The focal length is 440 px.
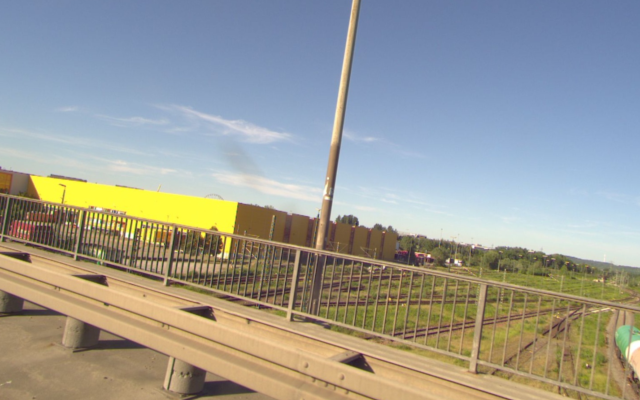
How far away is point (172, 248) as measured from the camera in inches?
287

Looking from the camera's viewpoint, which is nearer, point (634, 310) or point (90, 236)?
point (634, 310)

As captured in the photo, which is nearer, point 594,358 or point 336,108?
point 336,108

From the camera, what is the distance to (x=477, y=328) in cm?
5991

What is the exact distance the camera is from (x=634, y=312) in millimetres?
3936

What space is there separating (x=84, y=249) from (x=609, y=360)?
61.2 m

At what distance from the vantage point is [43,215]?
9.36 metres

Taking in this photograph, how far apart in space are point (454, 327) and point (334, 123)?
195 feet

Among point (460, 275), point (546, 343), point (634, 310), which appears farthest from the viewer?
point (546, 343)

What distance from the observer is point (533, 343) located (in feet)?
181

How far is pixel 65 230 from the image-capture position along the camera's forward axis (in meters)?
8.94

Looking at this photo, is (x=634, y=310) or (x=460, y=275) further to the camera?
(x=460, y=275)

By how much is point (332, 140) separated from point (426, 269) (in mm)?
2216

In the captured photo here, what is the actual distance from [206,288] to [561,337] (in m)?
51.3

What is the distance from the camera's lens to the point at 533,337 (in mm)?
58828

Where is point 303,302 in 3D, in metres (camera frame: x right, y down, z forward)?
(-1.87, 11.87, 53.29)

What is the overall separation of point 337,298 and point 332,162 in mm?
66256

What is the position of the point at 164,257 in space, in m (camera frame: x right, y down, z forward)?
(-2.55, 0.92, 7.43)

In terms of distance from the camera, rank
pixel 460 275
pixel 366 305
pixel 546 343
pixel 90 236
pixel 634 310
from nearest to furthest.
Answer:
pixel 634 310 < pixel 460 275 < pixel 90 236 < pixel 546 343 < pixel 366 305

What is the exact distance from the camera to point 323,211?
20.5ft

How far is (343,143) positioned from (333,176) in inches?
20.3

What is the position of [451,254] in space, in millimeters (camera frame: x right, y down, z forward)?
(23617, 9237, 77638)

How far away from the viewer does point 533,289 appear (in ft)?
14.5
